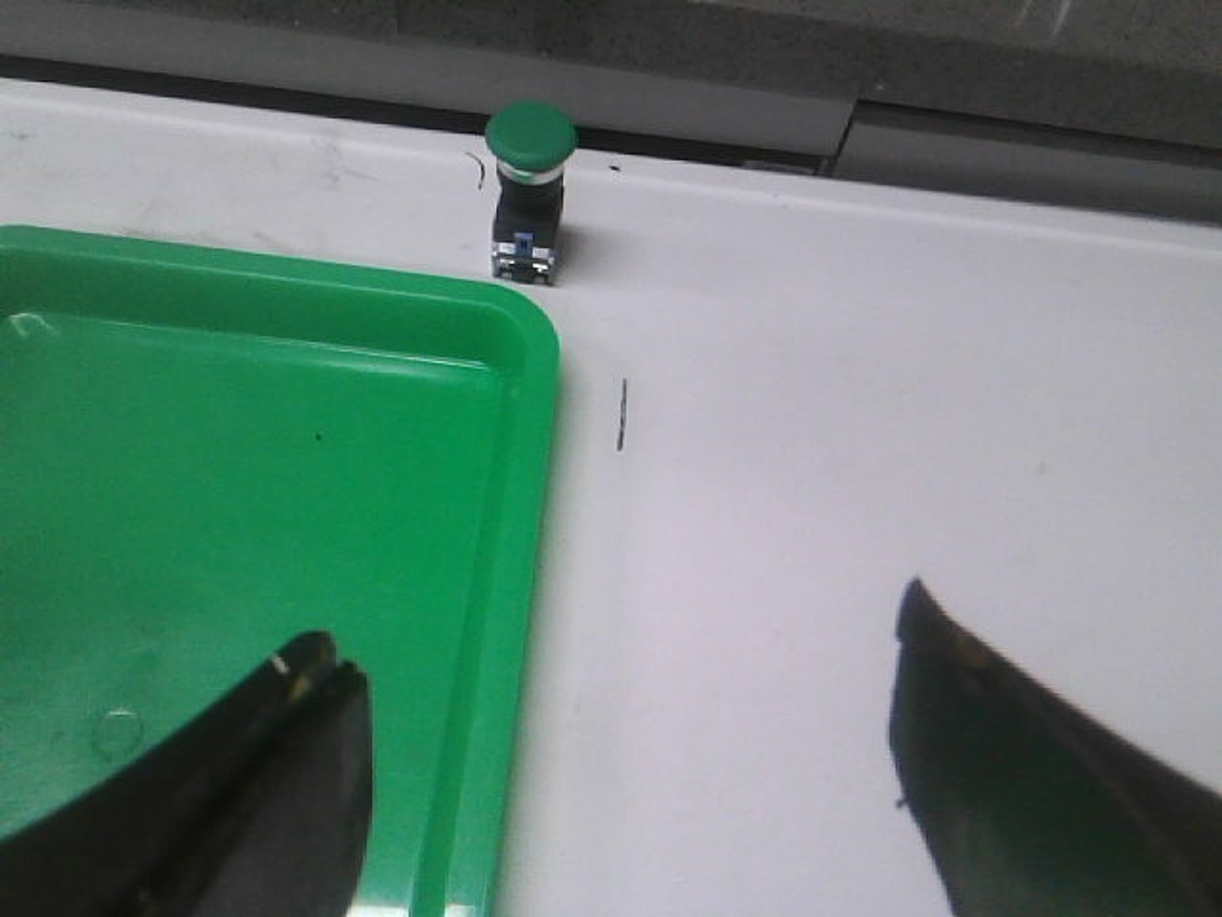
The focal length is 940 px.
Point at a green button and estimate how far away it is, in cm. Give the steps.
Location: (531, 138)
Endpoints: (485, 136), (575, 136)
Apparent size = 575 - 485 = 90 px
Real size ≈ 3.7 cm
Depth = focal length · real size / apparent size = 940 · 3.7 / 90 = 38.6 cm
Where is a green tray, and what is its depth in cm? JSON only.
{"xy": [256, 447], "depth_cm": 37.9}
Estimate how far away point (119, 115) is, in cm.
47.8
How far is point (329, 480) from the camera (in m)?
0.374
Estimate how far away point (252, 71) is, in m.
0.483
